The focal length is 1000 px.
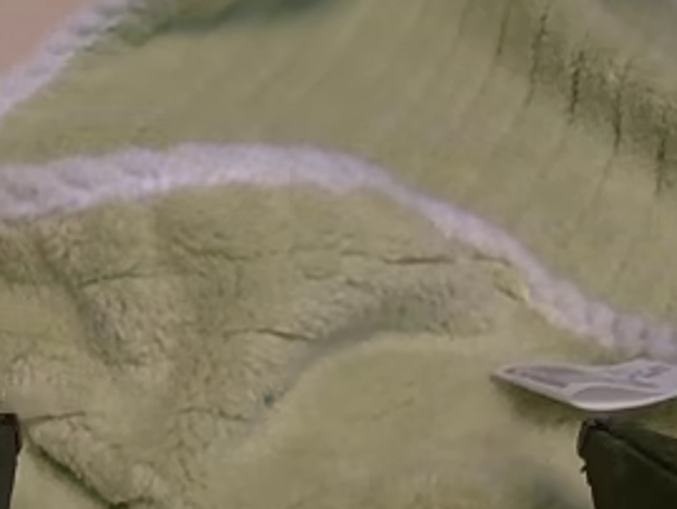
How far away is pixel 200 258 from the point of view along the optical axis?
16.7 cm

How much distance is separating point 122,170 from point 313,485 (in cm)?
6.2

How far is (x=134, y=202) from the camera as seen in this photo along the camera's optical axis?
16.6 cm

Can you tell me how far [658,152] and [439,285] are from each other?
8.7 cm

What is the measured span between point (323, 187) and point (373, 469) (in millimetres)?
49

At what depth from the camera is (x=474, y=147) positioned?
0.786 feet

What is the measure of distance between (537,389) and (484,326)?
18mm

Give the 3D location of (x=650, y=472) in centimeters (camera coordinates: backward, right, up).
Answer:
(-11.1, 3.4, -2.4)

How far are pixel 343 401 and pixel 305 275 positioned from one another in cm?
2.3

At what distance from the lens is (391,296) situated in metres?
0.18

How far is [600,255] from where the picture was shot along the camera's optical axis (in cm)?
21.7

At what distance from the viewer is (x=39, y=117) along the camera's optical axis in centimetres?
21.9

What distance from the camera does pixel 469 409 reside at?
0.565 ft

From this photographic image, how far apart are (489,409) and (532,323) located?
0.078 feet

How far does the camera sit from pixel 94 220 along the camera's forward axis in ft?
0.55

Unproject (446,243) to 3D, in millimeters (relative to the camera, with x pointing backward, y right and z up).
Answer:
(-186, 19, 1)

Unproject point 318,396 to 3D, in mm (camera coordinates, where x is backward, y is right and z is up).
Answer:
(-170, -4, -25)

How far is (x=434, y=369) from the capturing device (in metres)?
0.18
